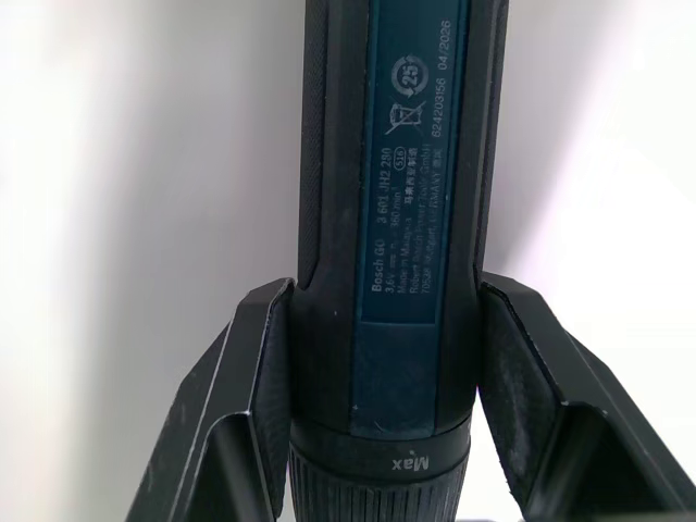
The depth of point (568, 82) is 9.8 cm.
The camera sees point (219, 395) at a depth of 6.0 cm.
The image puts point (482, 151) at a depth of 7.0 cm.
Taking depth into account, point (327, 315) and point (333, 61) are 4.2 cm apart.
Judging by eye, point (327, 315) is 7.4 cm from the camera.
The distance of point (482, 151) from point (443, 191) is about 1.0 cm.
